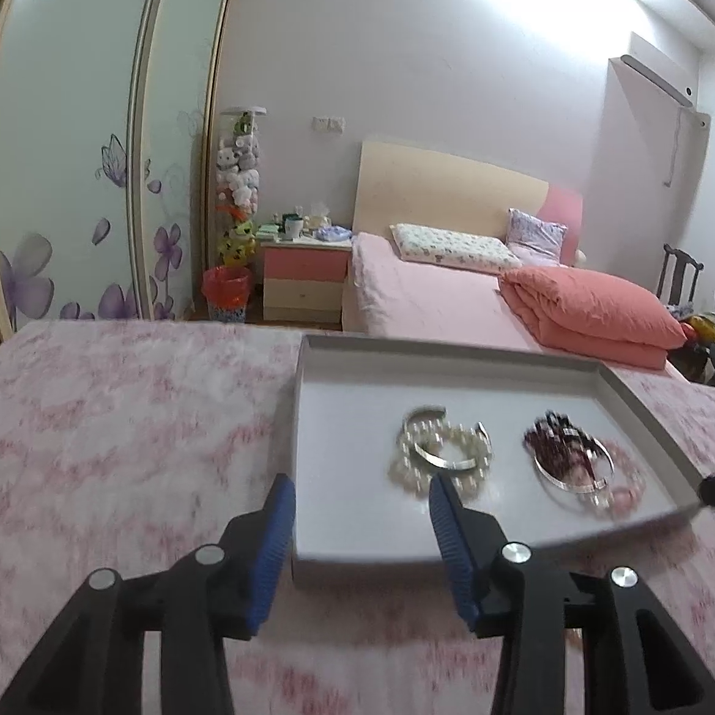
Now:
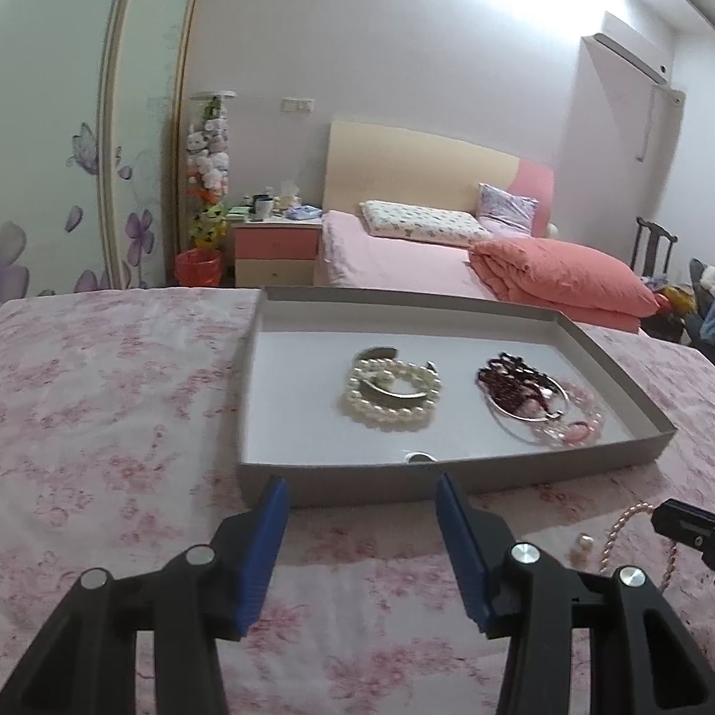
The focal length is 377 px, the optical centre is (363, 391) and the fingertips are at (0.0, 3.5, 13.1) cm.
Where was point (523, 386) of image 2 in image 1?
[570, 450]
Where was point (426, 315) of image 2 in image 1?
[471, 369]
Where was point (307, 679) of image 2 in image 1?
out of view
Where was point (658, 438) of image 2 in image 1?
[696, 505]
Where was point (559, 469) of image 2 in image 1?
[602, 539]
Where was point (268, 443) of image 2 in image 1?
[319, 524]
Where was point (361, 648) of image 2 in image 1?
out of view
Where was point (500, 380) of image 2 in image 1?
[548, 443]
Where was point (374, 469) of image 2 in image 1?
[430, 556]
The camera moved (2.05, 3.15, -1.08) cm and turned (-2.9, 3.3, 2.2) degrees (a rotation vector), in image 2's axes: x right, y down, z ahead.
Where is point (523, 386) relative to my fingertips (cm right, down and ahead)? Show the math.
Same point in image 1: (570, 450)
Lens distortion: too large to triangulate
Estimated depth ≈ 28.1 cm
Right of the camera ≈ 12.8 cm
Down from the camera ≈ -0.4 cm
Offset = (right, down, depth) − fingertips = (12.8, -0.4, 28.1) − (0.0, 3.5, 13.1) = (12.8, -3.9, 15.0) cm
Between the fingers? no
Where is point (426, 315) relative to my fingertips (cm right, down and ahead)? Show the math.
Same point in image 1: (471, 369)
Lens distortion: small
Without the rotation = (471, 369) rotated by (2.9, -3.3, -2.2) degrees = (447, 347)
Parallax in y = 347 − 315 = 32 px
Pixels from centre = 347 − 391 = -44 px
Depth = (focal length × move down − pixels from centre × move ahead) / parallax = (377 × 3.15 − (-44) × (-1.08)) / 32 = (1187.55 − 47.52) / 32 = 1140.03 / 32 = 35.6 cm
Right of the camera ≈ 6.1 cm
Down from the camera ≈ -7.3 cm
Offset = (right, down, depth) − fingertips = (6.1, -7.3, 35.6) − (0.0, 3.5, 13.1) = (6.1, -10.8, 22.5) cm
Between the fingers? no
